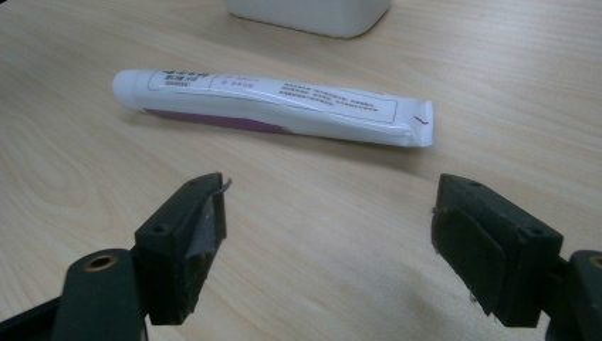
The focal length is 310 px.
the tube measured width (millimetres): 26
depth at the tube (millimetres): 168
